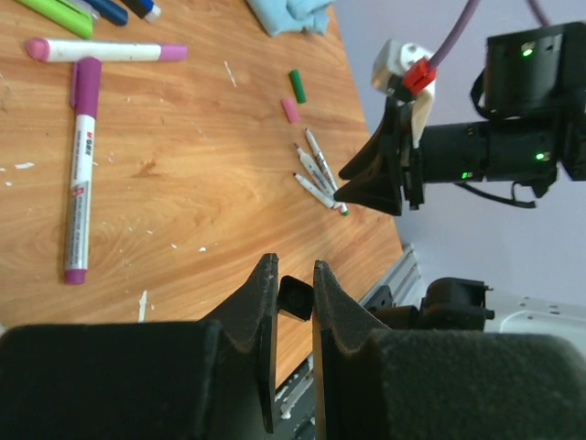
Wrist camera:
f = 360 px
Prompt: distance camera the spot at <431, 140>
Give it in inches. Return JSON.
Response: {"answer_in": 13}

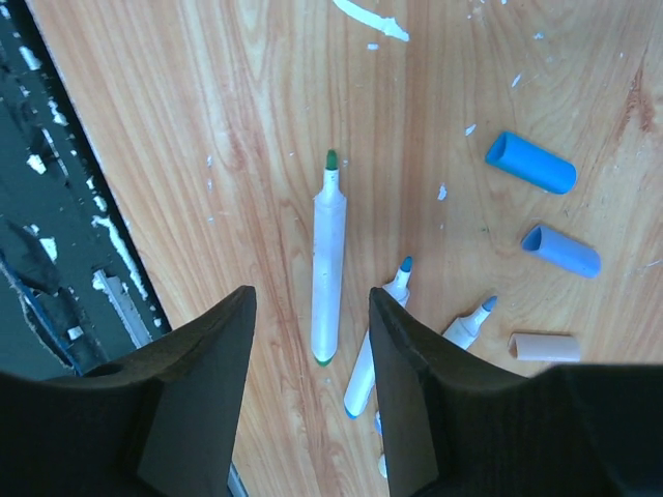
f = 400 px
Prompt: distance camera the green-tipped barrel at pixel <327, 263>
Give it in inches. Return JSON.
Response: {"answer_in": 7}

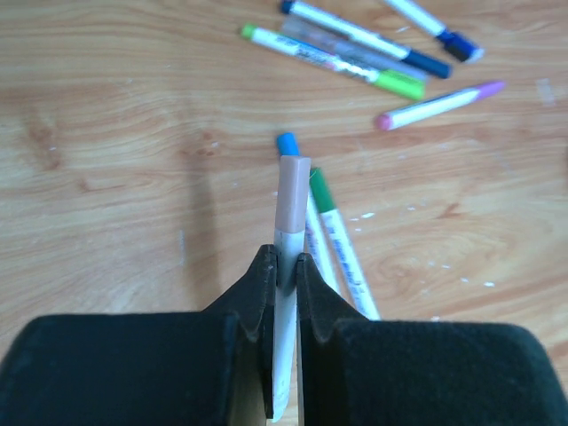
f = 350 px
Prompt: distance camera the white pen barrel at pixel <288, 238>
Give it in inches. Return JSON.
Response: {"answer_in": 5}

